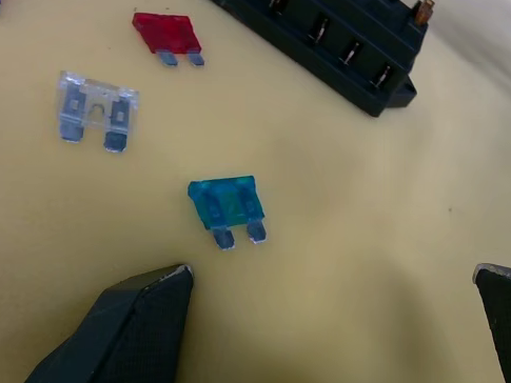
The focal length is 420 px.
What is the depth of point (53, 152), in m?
0.098
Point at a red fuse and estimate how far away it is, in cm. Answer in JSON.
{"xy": [168, 34], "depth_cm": 13.3}
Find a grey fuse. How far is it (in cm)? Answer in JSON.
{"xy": [98, 105], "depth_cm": 10.7}
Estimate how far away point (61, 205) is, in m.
0.093
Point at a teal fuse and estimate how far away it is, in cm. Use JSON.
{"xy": [228, 203], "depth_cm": 10.9}
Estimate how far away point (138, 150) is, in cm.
10.9
